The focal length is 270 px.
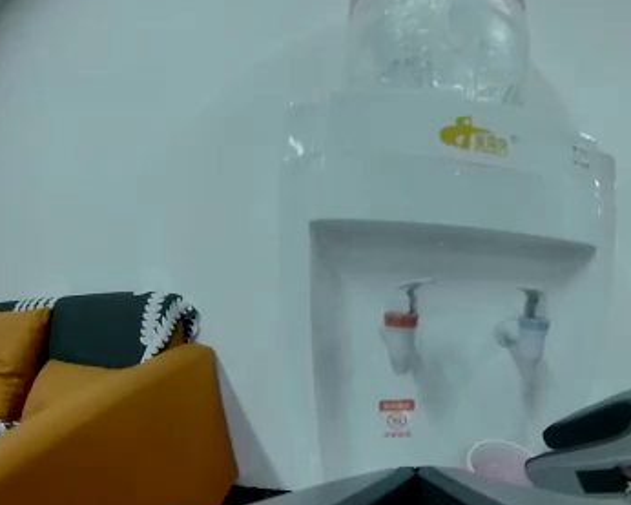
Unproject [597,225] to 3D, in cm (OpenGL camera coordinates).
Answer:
(63.4, 11.1, -44.0)

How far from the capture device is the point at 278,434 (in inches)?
24.19

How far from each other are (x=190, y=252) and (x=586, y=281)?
936 millimetres

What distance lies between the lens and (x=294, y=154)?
620 mm

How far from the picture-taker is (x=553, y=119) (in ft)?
1.581

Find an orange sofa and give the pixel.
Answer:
(53, 438)

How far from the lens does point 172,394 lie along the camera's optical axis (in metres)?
0.473

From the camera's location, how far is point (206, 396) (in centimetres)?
58.9

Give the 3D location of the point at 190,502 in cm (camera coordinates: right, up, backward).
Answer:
(-28.3, -44.7, -40.4)

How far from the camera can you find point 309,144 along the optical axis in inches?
23.81

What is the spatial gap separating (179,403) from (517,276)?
2.411ft

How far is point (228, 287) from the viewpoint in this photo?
2.133ft

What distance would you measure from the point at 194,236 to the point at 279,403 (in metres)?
0.443

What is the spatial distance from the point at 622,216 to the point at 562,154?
0.238 metres

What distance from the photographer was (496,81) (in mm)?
520
